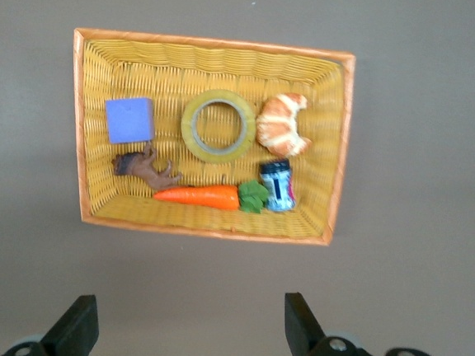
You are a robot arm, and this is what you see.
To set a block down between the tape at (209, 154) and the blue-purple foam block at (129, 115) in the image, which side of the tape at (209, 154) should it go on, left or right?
left

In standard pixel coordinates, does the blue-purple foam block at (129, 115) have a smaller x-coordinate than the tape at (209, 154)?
yes

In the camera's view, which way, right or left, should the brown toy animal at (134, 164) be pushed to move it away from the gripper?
left

